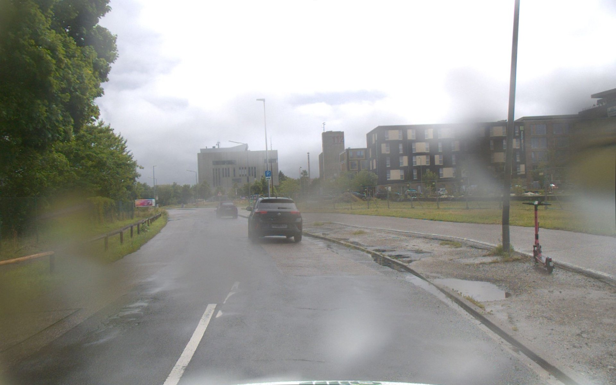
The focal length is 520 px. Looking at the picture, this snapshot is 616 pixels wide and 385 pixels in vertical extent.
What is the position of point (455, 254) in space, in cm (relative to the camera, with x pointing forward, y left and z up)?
(1290, -356, -154)

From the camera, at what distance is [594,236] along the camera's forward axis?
42.7 feet

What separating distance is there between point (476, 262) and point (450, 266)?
67 centimetres

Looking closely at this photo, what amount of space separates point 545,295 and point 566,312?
3.46 feet

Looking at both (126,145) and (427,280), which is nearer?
(427,280)

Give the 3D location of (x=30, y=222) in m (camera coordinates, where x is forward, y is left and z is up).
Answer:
(28.23, 15.40, -1.74)

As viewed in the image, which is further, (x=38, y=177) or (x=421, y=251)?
(x=38, y=177)

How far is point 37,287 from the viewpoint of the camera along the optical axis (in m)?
9.50

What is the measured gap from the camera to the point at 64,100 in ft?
46.5

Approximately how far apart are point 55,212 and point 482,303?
26.6 meters

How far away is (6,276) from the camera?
11403 millimetres

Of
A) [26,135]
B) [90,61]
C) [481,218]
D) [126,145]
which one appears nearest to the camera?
[26,135]

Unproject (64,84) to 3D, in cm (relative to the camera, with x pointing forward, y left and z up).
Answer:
(1427, 684, 276)

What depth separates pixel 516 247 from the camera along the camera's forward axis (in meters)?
12.4

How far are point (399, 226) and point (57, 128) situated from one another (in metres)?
13.8

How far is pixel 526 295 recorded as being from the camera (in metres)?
7.77

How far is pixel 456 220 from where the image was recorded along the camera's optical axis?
71.2 ft

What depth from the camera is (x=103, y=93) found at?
19432 mm

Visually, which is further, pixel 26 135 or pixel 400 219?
pixel 400 219

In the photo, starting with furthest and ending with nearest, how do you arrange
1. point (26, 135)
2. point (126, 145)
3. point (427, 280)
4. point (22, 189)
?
point (126, 145), point (22, 189), point (26, 135), point (427, 280)

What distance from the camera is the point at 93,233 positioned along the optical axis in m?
26.5

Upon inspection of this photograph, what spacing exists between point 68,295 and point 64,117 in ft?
24.0

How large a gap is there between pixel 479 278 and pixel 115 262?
385 inches
